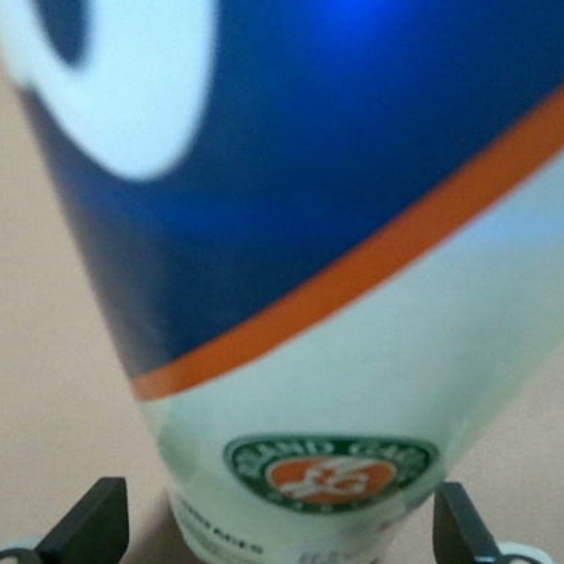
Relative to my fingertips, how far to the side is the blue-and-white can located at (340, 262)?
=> Right 1.5 cm.
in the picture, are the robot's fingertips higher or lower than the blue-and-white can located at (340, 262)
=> Lower.
